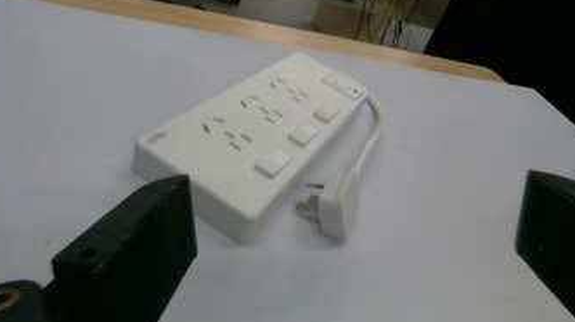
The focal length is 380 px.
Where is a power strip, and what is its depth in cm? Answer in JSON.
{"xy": [245, 142], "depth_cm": 25.2}
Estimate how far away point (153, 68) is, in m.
0.314
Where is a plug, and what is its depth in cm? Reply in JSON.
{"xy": [331, 206], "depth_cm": 23.2}
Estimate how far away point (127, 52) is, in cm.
31.6
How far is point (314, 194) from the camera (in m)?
0.269
